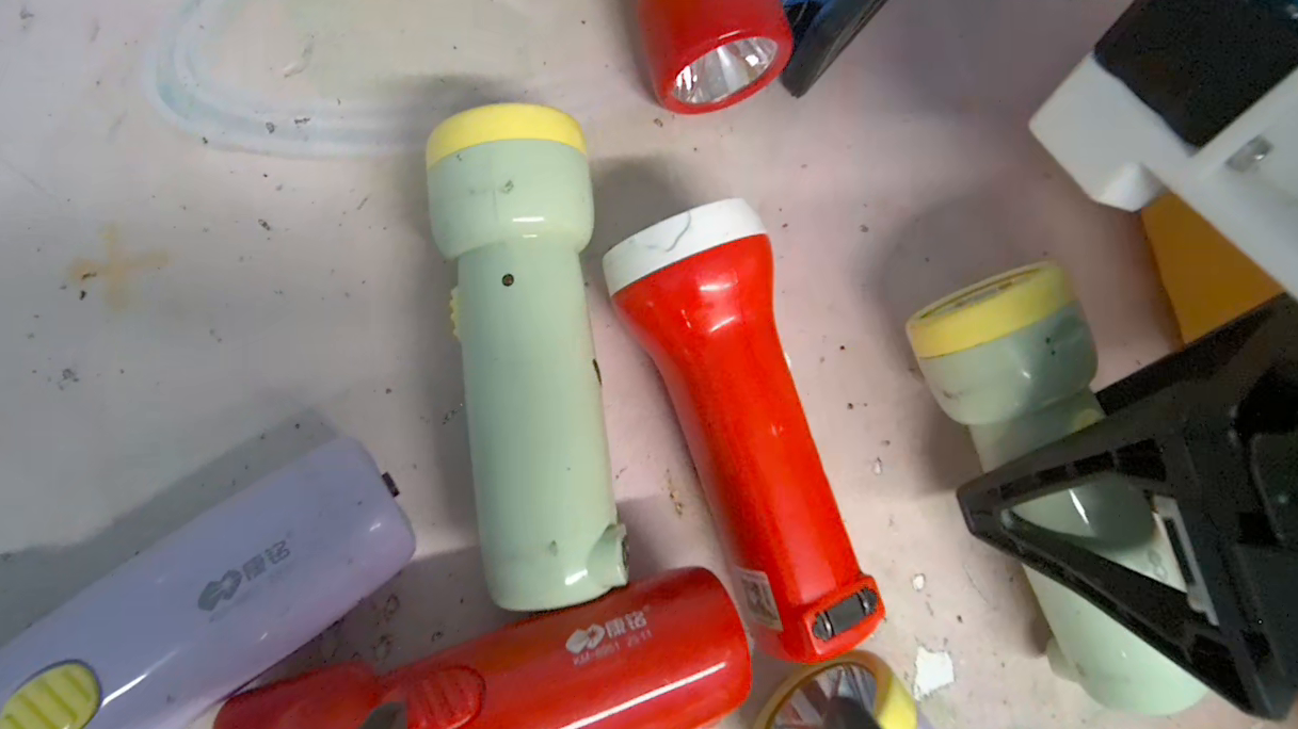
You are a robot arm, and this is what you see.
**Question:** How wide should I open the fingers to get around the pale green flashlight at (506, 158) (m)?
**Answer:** 0.033 metres

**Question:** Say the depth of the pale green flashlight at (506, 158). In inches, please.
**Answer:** 7.3 inches

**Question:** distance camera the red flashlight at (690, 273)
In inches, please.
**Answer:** 7.5 inches

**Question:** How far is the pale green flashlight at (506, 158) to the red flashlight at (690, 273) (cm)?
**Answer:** 5.6 centimetres

